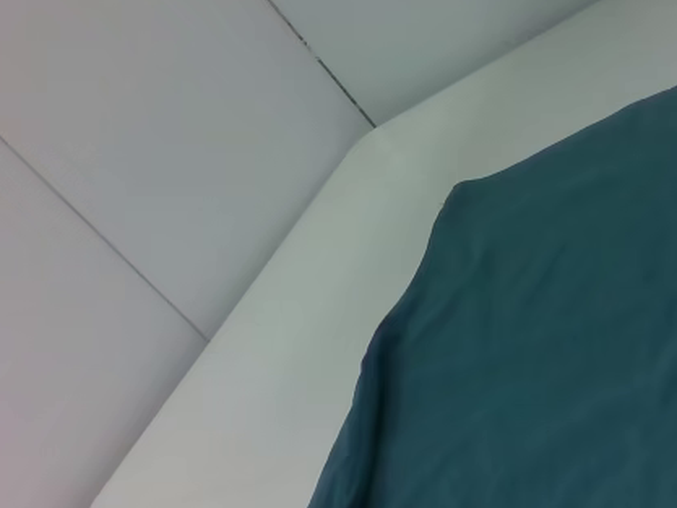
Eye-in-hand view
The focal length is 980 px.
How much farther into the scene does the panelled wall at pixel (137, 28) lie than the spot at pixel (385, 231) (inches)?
6.5
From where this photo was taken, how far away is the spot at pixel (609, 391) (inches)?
18.4
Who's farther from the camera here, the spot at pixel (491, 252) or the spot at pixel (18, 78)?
spot at pixel (18, 78)
